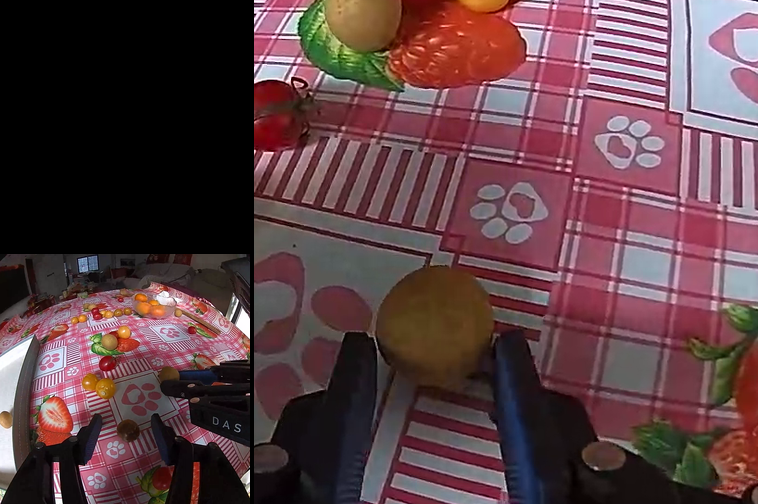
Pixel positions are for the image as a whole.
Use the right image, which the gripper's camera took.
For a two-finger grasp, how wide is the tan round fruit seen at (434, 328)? 0.024 meters
